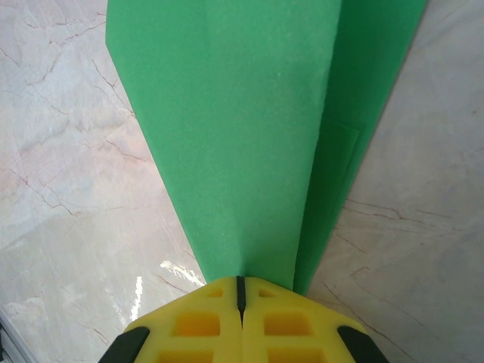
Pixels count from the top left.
> Tell me how far the end effector's fingertips are from the green sheet at (224, 79). Use mm. Reply in plain English.
The separation between the fingertips and the green sheet at (224, 79) measures 65 millimetres.
